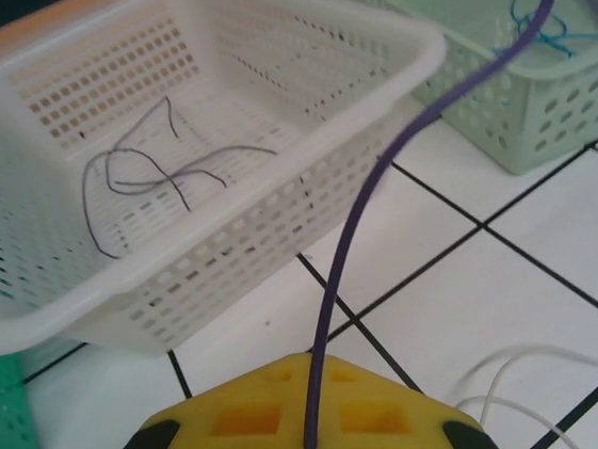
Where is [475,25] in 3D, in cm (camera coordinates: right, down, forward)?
(17.6, -19.8, 41.2)

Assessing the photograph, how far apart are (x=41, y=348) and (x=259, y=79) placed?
28.5 centimetres

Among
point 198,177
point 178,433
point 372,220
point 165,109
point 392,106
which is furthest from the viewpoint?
point 165,109

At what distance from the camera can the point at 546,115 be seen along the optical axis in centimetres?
23.8

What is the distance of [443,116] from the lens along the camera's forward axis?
32.8 centimetres

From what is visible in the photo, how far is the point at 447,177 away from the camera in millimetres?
292

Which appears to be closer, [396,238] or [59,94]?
[396,238]

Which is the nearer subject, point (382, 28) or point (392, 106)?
point (392, 106)

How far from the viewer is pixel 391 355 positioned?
8.67 inches

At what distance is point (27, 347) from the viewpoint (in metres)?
0.153

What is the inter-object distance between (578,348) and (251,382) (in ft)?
0.623

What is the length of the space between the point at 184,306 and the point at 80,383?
96 mm

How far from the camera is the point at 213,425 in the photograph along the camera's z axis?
66mm

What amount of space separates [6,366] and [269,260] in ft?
0.544

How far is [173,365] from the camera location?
250 millimetres

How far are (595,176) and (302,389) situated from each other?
27.0 centimetres

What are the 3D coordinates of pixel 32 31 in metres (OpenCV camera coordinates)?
(-0.284, -0.206, 0.448)

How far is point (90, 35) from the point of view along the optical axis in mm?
401

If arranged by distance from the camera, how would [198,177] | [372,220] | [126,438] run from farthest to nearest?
1. [198,177]
2. [372,220]
3. [126,438]

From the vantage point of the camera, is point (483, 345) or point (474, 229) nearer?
point (483, 345)

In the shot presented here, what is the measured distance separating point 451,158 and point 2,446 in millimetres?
310

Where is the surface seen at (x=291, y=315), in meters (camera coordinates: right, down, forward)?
(-0.004, 0.054, 0.252)

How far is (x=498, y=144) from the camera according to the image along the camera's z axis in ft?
0.897
